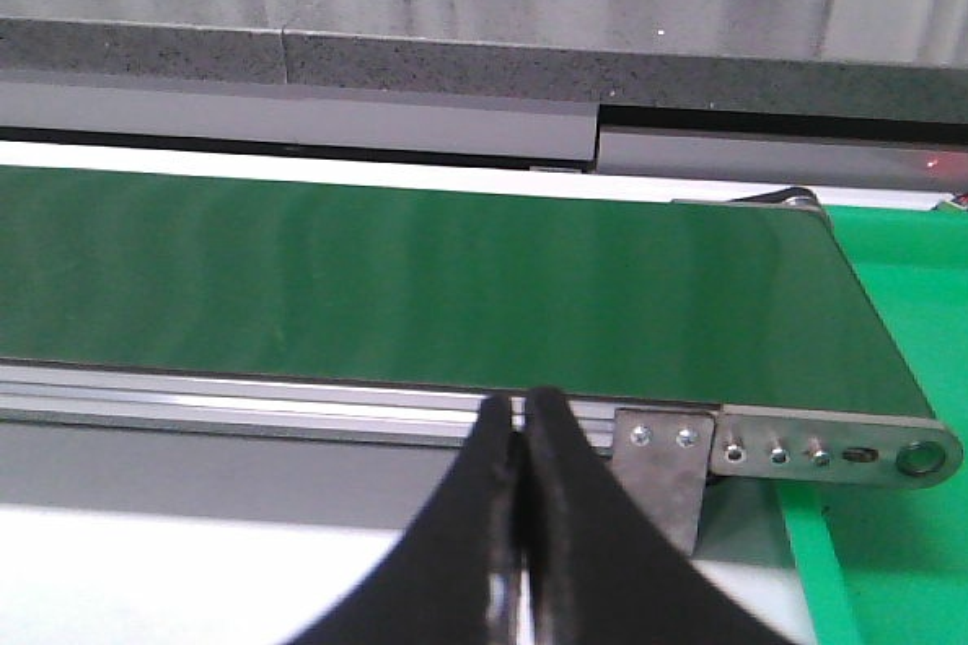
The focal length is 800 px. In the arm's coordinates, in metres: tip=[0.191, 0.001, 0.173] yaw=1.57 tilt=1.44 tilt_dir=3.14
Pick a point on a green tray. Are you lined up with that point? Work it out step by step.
Green tray: pixel (946, 354)
Going straight down, the gripper lands: below the picture
Gap right in the picture: about 0.214 m
Gap up in the picture: about 0.248 m
Picture right, in the arm's axes = (cos(yaw), sin(yaw)) = (cos(1.57), sin(1.57)) = (0.001, 1.000)
Picture up, in the arm's axes = (-sin(yaw), cos(yaw)) = (-1.000, 0.001)
Move = gap right * picture right + gap up * picture up = 0.214 * (0.001, 1.000) + 0.248 * (-1.000, 0.001) = (-0.248, 0.214) m
Goal = tip + move = (0.191, 0.001) + (-0.248, 0.214) = (-0.057, 0.215) m
Distance to move = sqrt((-0.248)^2 + 0.214^2) = 0.328 m
Lined up (within 0.02 m)? 0.328 >= 0.02, so no
